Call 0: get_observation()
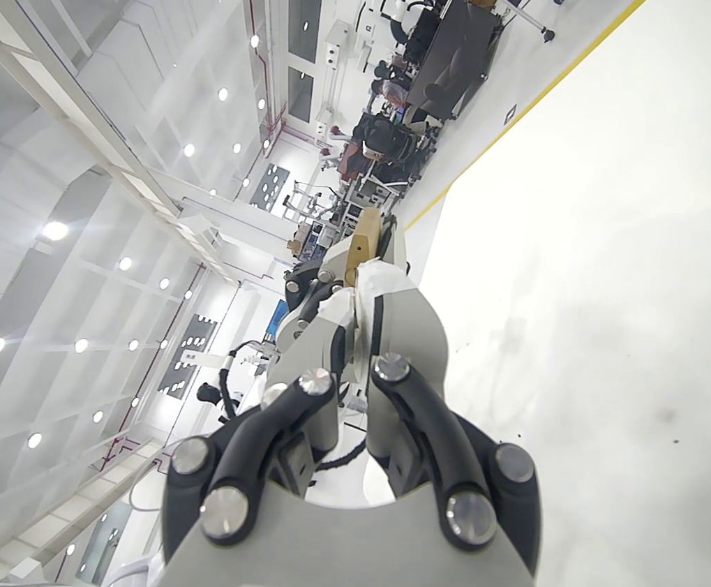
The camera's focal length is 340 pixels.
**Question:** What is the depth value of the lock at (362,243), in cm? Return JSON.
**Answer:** {"estimate_cm": 15.9}

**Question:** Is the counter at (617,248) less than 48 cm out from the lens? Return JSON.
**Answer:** {"estimate": true}

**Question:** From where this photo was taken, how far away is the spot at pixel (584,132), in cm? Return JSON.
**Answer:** {"estimate_cm": 32.8}

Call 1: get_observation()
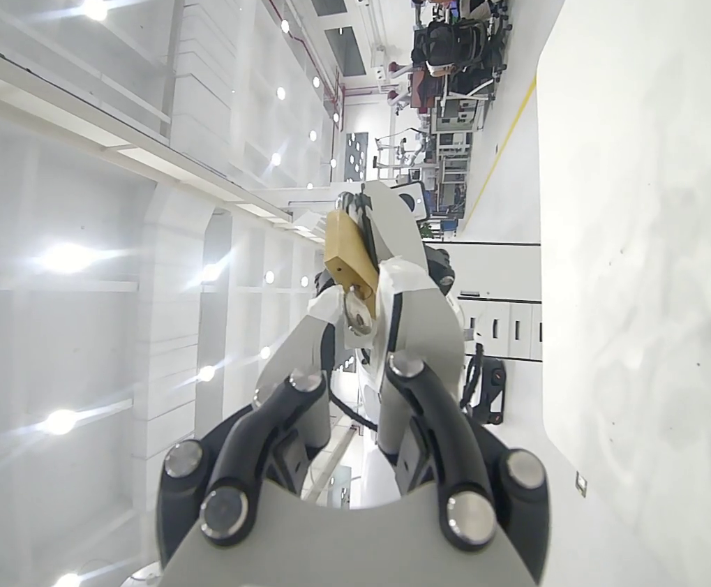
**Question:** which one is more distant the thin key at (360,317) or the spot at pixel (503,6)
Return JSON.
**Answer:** {"estimate": "spot at pixel (503,6)"}

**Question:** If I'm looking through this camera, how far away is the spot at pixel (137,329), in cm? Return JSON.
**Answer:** {"estimate_cm": 362.5}

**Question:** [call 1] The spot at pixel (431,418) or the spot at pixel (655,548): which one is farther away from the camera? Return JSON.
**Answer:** {"estimate": "spot at pixel (655,548)"}

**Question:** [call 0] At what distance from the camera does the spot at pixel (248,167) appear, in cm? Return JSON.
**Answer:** {"estimate_cm": 602.8}

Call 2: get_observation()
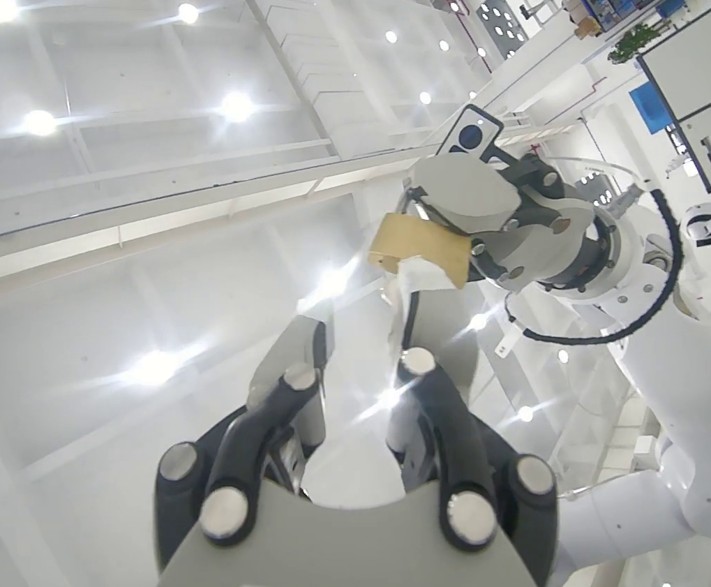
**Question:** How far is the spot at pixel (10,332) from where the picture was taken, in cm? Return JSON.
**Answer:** {"estimate_cm": 194.1}

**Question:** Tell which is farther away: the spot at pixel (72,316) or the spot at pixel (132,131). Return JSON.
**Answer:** {"estimate": "spot at pixel (132,131)"}

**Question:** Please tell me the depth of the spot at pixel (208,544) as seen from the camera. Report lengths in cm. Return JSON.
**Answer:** {"estimate_cm": 5.8}

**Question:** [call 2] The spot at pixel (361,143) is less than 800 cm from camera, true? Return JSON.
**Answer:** {"estimate": true}

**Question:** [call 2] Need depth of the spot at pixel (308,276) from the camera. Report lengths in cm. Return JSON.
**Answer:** {"estimate_cm": 330.6}

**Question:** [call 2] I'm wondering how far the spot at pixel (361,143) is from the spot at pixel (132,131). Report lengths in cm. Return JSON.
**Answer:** {"estimate_cm": 227.1}

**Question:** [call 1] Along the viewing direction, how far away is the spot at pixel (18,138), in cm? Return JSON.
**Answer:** {"estimate_cm": 240.1}

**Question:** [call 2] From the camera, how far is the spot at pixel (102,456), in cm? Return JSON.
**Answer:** {"estimate_cm": 202.5}

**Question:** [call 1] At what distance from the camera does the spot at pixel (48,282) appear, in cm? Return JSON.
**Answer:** {"estimate_cm": 270.0}

